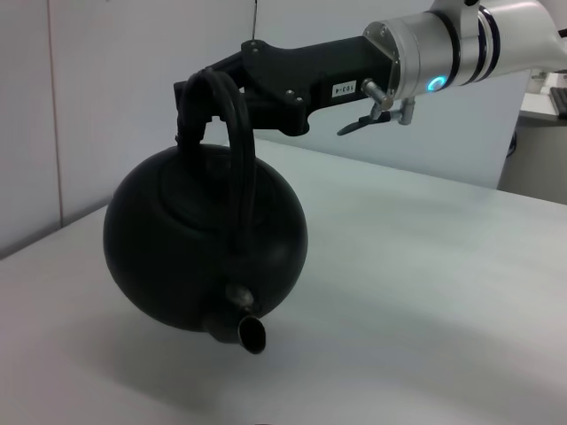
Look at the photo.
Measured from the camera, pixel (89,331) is 40.5 cm away.
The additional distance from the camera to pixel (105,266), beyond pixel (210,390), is 12.5 cm.
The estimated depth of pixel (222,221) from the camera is 31.3 cm.
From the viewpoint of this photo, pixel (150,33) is 60.5 cm away.
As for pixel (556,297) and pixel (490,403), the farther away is pixel (556,297).
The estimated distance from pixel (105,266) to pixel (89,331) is 9.3 cm.
